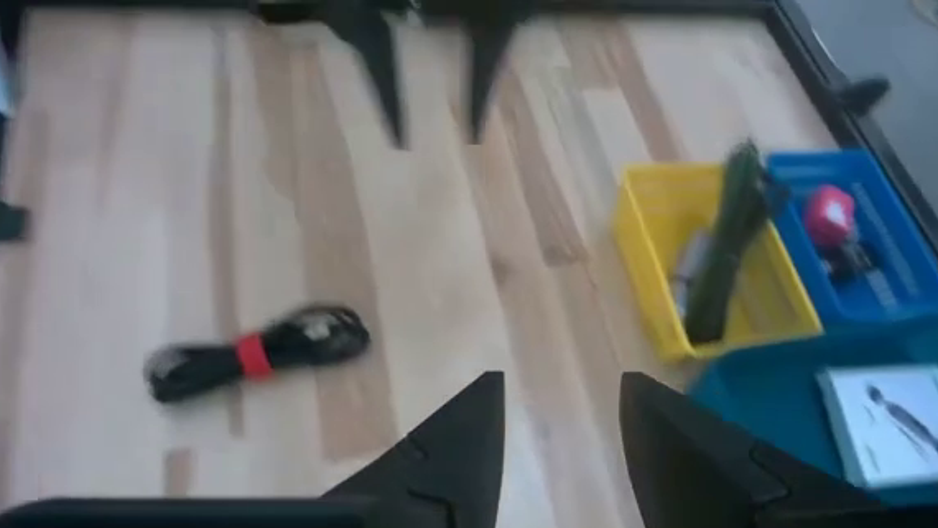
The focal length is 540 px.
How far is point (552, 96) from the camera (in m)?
0.503
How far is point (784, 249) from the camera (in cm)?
40.1
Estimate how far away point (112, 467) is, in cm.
30.2
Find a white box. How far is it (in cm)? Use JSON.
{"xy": [904, 441], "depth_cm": 39.2}
